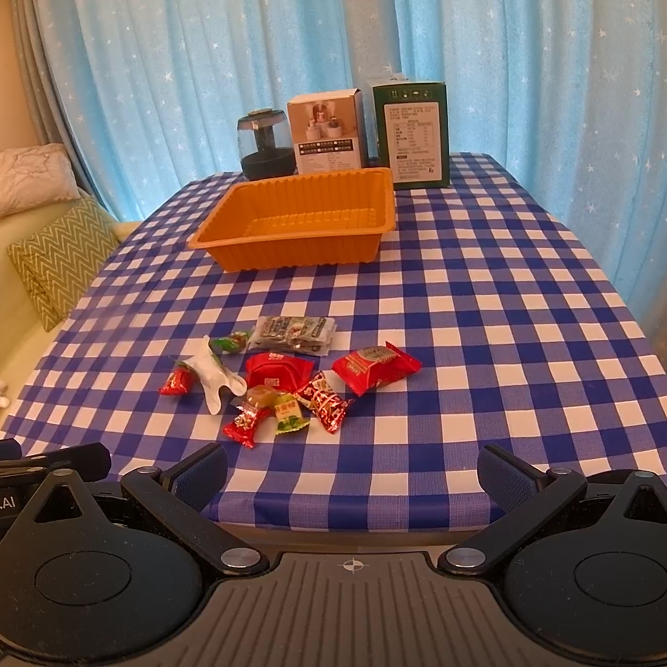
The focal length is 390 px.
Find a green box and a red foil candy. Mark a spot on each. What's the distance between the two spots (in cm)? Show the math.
Green box: at (411, 110), depth ≈ 55.7 cm
Red foil candy: at (317, 397), depth ≈ 32.8 cm
Gap across the image ≈ 47.4 cm
Depth gap = 55.7 - 32.8 = 22.9 cm
Distance = √(gap across the image² + depth gap²) = √(47.4² + 22.9²) = 52.6 cm
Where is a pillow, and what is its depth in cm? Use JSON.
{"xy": [61, 258], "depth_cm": 105.1}
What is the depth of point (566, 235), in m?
0.510
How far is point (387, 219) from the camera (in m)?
0.454
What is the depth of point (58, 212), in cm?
107.8
